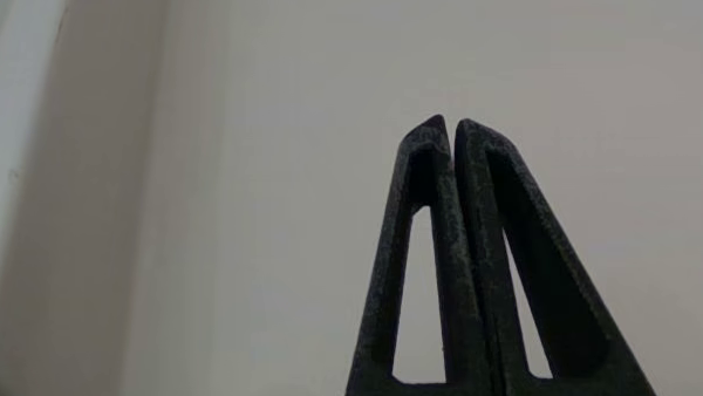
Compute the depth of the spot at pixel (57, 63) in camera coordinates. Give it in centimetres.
Looks like 19.3 centimetres.

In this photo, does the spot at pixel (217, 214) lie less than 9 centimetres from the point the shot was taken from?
no

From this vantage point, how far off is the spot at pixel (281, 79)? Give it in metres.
Around 0.257 metres.

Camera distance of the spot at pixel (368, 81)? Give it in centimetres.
It's about 25.2 centimetres away.

